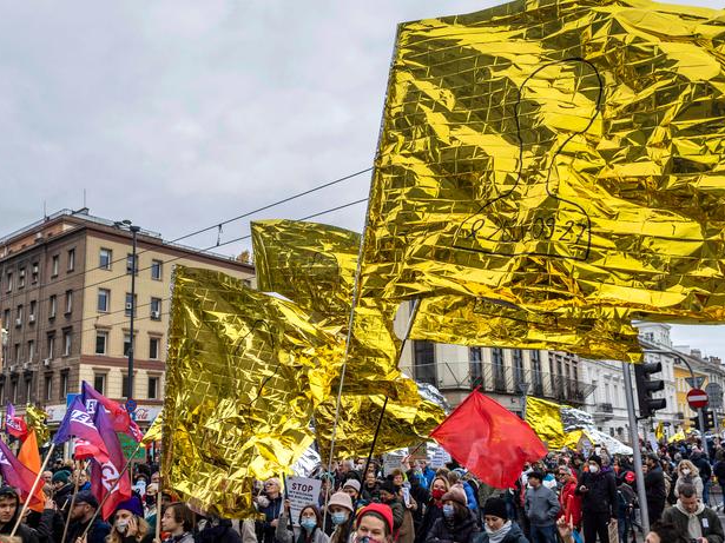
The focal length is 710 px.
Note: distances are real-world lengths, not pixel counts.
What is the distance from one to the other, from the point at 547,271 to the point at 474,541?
10.3 ft

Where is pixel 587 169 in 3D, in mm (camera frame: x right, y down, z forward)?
(1433, -653, 4573)

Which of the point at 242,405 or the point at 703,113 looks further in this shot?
the point at 242,405

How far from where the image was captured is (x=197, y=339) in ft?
23.5

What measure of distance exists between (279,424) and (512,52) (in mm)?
3832

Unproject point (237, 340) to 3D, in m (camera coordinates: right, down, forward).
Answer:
(-1.24, 0.69, 7.05)

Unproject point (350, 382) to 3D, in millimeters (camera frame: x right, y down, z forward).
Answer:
(-133, 1238, 7945)

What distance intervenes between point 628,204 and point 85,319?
46.4m

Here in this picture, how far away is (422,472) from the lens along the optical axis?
1703 centimetres

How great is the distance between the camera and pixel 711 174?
4.23 metres

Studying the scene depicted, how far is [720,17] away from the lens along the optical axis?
4303mm

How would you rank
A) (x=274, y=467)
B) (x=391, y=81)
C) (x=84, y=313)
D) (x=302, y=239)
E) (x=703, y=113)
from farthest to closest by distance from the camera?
(x=84, y=313) → (x=302, y=239) → (x=274, y=467) → (x=391, y=81) → (x=703, y=113)

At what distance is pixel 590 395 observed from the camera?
6087 cm

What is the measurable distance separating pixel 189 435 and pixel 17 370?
163 feet

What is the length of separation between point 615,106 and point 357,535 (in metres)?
3.13

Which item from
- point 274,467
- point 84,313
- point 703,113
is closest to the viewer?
point 703,113

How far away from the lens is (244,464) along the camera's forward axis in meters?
6.43

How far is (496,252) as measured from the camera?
4.69 metres

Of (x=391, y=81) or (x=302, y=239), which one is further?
(x=302, y=239)

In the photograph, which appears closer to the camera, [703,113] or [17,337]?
[703,113]

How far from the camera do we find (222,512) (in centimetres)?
629

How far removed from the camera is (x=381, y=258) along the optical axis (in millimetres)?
4998

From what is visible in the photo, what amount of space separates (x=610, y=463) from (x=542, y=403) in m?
3.33
